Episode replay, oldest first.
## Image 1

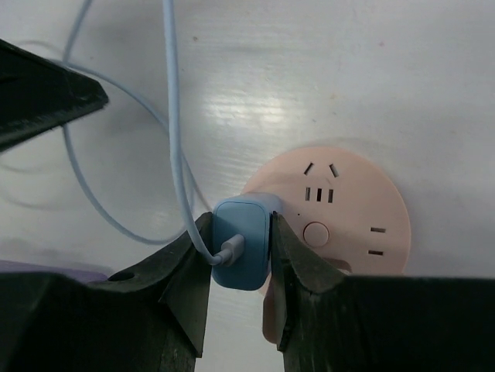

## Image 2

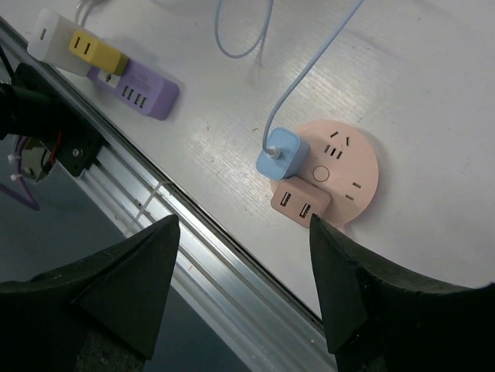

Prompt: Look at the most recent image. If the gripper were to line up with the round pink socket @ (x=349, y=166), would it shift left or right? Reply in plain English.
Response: The side of the gripper that the round pink socket @ (x=349, y=166) is on is the right.

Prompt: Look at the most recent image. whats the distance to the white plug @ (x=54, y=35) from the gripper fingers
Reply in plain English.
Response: Straight-line range from the fingertips to the white plug @ (x=54, y=35): 32.5 centimeters.

